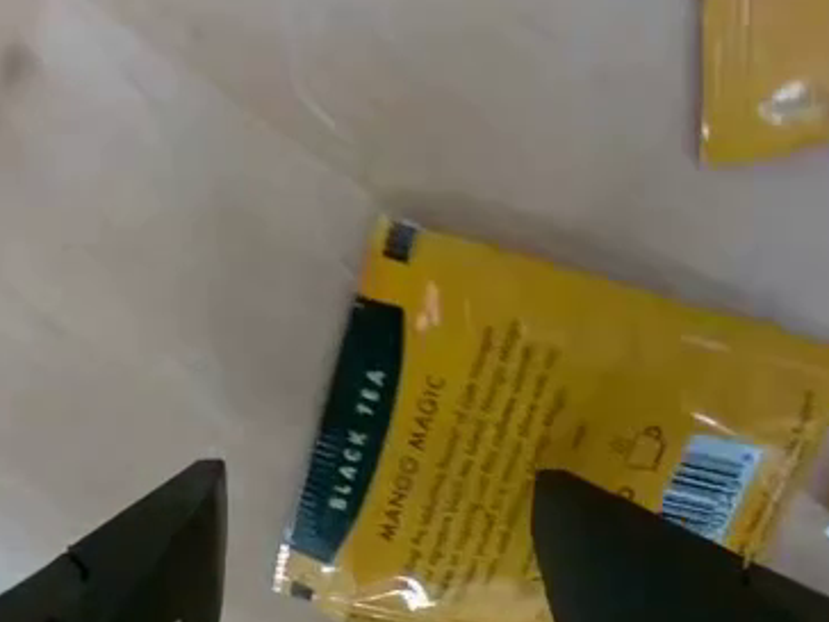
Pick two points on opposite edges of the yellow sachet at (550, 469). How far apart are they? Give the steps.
Real size ~ 7.5 cm
Endpoints: (324, 406), (767, 531)
Apparent size = sqrt((767 - 324)**2 + (531 - 406)**2) = 460 px
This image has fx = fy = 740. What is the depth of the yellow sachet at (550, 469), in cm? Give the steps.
Distance from the camera = focal length * real size / apparent size = 740 * 7.5 / 460 = 12.1 cm
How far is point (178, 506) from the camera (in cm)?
8.9
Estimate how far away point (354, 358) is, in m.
0.110
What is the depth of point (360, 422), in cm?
11.2
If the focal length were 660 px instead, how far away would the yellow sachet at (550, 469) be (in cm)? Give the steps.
Distance from the camera = focal length * real size / apparent size = 660 * 7.5 / 460 = 10.8 cm
